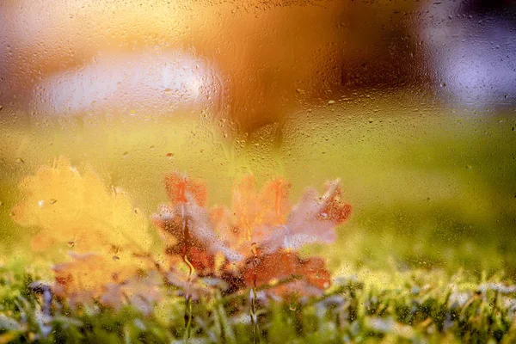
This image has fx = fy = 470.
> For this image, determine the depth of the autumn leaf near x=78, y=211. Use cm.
Around 27.7cm.
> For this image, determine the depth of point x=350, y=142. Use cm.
Around 27.8cm.
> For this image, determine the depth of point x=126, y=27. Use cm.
Around 27.8cm.
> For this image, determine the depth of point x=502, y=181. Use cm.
Around 27.6cm.
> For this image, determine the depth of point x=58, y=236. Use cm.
Around 27.9cm.
